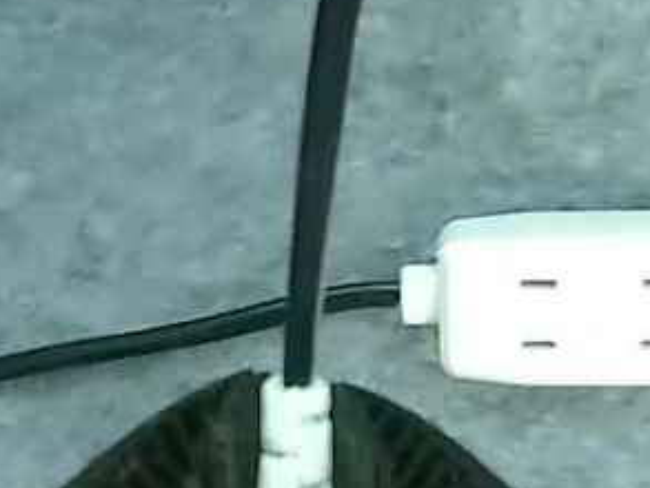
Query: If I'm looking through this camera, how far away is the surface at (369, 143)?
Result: ~194 mm
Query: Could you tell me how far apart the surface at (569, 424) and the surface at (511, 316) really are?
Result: ~39 mm
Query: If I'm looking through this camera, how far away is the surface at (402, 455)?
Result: ~113 mm
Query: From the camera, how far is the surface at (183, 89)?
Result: ~195 mm
